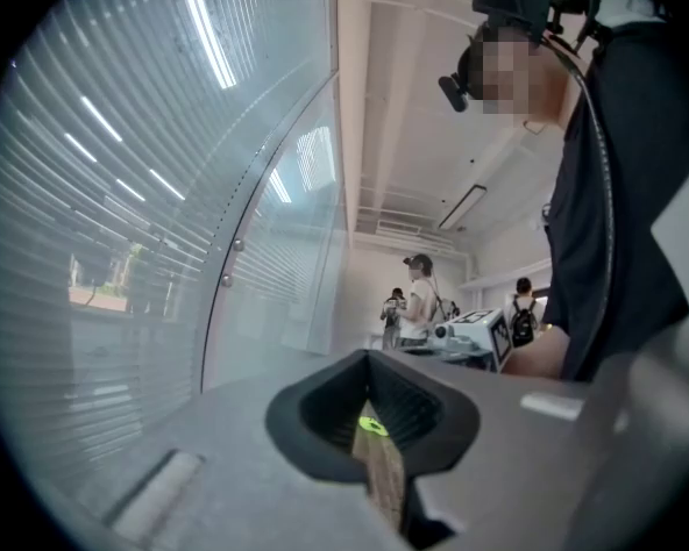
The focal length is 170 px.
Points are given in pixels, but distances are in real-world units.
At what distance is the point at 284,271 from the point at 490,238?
422.4 cm

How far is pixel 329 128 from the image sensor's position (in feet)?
3.390

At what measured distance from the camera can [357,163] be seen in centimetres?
249.4

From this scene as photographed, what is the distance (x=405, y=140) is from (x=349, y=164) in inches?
41.41

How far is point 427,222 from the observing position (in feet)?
11.541

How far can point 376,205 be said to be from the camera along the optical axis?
11.556ft

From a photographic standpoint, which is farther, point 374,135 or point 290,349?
point 374,135

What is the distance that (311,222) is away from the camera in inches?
43.83

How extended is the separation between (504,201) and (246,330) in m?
3.914

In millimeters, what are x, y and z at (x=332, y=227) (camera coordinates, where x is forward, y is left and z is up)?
(1680, 122, 474)

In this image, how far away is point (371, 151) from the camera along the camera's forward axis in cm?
238.9

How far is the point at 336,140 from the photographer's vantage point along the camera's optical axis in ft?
4.115

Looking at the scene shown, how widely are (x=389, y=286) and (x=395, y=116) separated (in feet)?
9.625

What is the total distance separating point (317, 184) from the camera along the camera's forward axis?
3.533 ft

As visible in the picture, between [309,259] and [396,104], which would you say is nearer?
[309,259]

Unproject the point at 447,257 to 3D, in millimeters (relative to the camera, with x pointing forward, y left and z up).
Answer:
(3560, -2310, 390)

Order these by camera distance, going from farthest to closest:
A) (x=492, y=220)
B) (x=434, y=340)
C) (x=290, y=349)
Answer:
(x=492, y=220) > (x=290, y=349) > (x=434, y=340)

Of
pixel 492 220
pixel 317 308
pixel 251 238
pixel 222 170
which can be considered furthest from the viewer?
pixel 492 220

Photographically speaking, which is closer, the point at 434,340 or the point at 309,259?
the point at 434,340

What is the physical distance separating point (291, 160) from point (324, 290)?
3.903ft

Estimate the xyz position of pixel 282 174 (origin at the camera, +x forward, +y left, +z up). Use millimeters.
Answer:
(659, 268, 422)

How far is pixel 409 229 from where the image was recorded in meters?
3.530

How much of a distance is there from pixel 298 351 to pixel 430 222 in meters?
3.619
